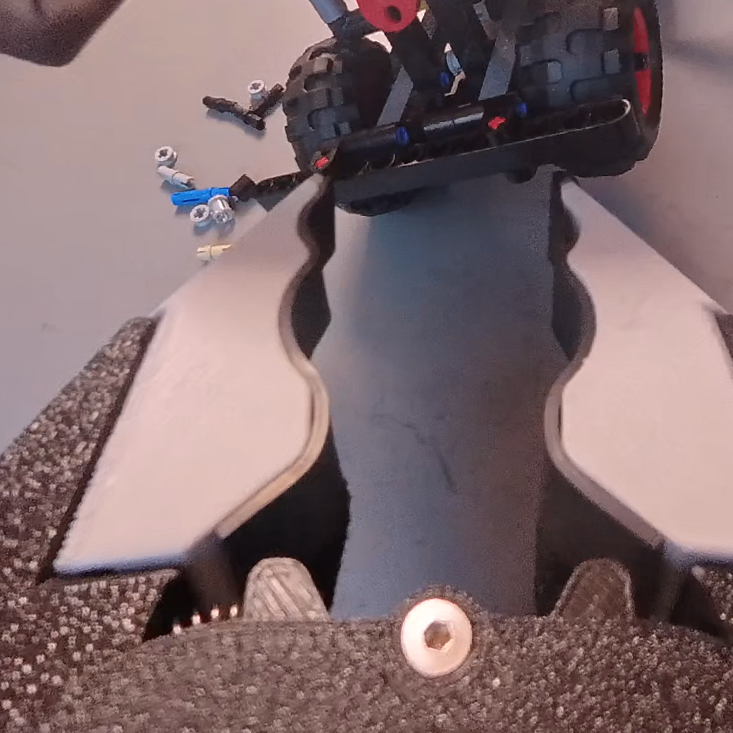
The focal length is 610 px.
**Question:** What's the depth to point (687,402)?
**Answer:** 7.6cm

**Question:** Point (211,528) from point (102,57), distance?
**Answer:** 28.9cm

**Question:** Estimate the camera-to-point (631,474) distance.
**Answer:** 7.0cm

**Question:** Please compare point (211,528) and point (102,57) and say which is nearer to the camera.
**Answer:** point (211,528)

